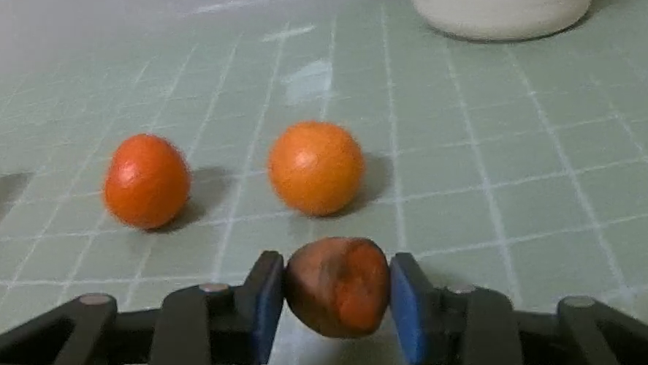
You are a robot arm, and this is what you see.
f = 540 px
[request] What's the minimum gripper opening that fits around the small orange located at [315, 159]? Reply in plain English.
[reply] The small orange located at [315, 159] is roughly 3.8 centimeters across.
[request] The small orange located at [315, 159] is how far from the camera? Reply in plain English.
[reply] The distance between the camera and the small orange located at [315, 159] comes out to 20.5 centimeters.
